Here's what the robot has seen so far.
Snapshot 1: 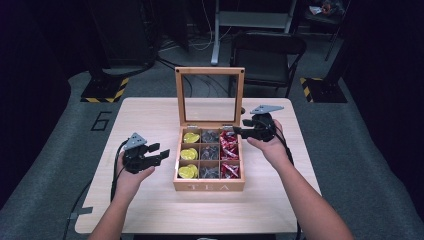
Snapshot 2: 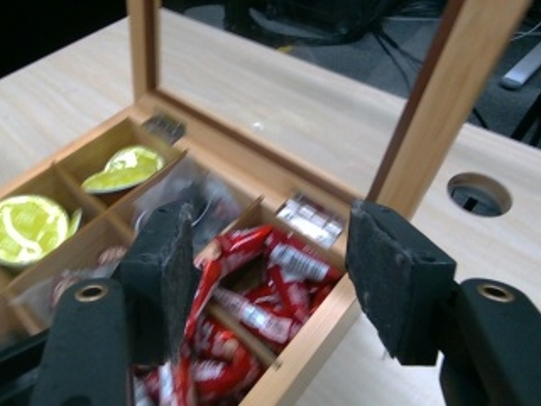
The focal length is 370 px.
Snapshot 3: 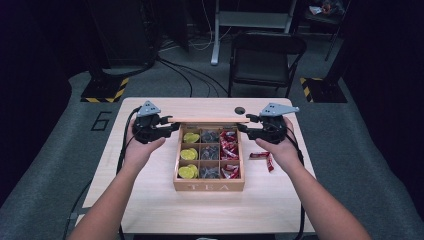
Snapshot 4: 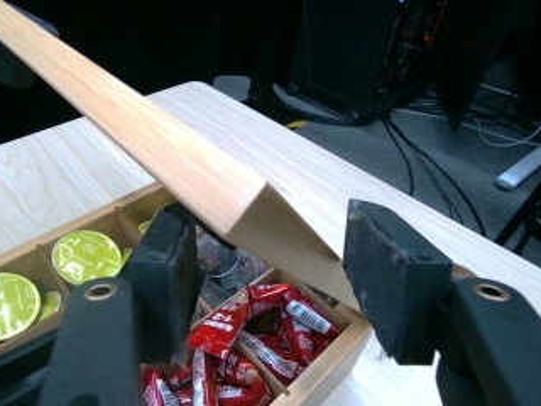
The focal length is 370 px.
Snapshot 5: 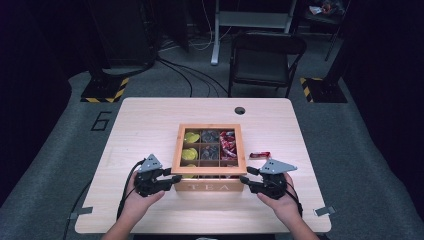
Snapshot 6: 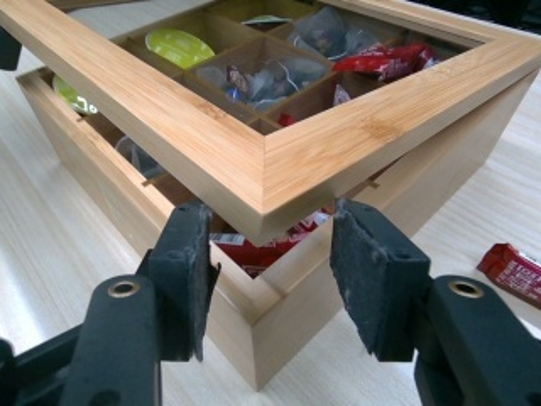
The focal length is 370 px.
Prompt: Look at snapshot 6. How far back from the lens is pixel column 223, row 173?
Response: 0.090 meters

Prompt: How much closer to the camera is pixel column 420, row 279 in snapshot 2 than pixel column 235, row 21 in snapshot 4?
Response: 1.460 meters

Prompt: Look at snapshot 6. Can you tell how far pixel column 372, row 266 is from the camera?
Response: 0.077 meters

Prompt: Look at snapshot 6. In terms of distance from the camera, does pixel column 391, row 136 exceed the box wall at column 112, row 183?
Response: no

